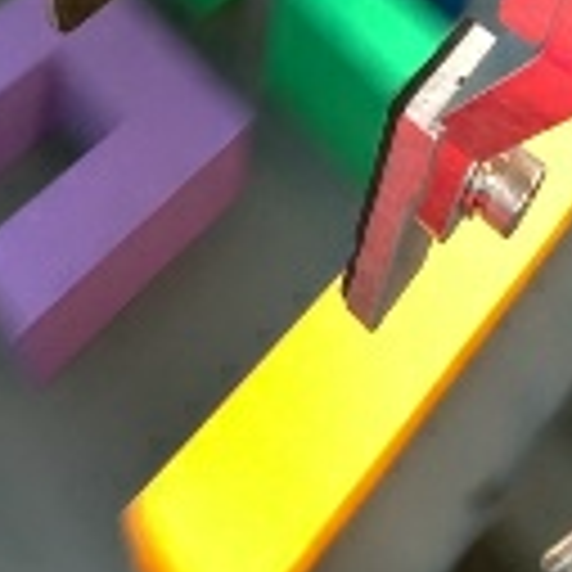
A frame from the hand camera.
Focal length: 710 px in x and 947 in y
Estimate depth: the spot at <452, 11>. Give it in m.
0.326 metres
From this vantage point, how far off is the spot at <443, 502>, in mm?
239 millimetres
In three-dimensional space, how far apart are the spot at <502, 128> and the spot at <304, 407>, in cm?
11.6 centimetres
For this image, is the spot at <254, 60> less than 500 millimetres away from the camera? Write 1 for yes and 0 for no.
1
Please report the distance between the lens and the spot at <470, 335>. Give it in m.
0.222 metres
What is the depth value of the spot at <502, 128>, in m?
0.097 metres
